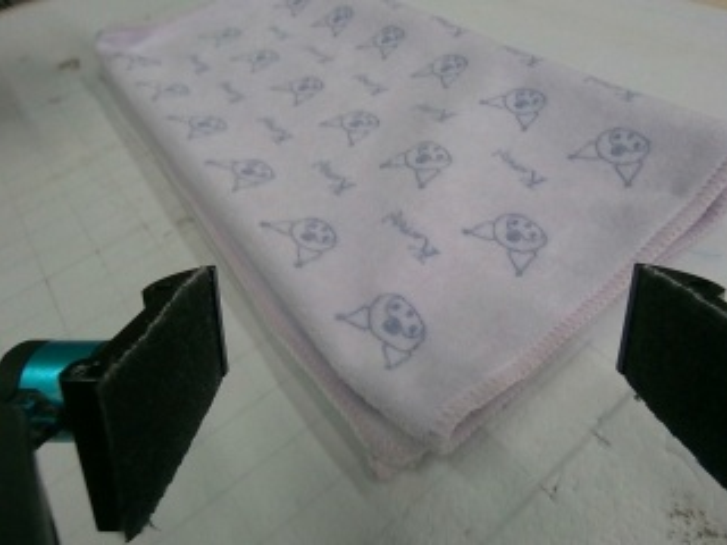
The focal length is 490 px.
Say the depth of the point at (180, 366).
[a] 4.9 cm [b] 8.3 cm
b
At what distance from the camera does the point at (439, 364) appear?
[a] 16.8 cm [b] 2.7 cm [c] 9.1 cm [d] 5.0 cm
a
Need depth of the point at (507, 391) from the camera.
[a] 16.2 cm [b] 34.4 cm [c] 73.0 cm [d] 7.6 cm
a
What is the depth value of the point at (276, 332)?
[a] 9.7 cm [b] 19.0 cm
b
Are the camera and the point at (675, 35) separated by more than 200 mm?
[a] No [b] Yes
b
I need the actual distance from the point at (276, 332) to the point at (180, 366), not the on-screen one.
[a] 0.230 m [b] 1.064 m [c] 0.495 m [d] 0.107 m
d
